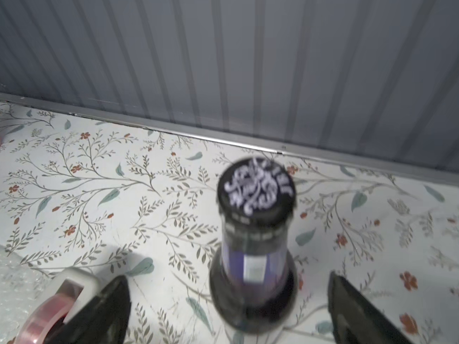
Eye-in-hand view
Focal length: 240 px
Where do I need to move, side to side and up and down, to be pointing at the bare purple bottle near (255, 190)? Answer: right 7 mm, up 42 mm
